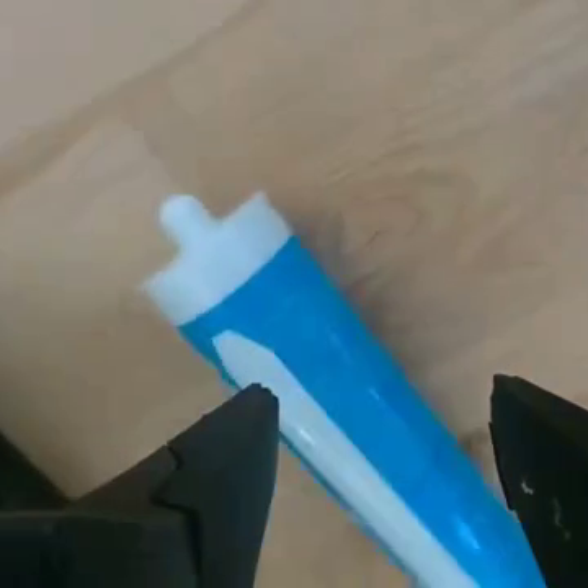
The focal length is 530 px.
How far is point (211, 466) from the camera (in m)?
0.068
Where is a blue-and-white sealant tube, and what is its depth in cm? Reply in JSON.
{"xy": [249, 299], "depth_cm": 16.0}
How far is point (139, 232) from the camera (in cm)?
19.3
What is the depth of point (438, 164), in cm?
19.5
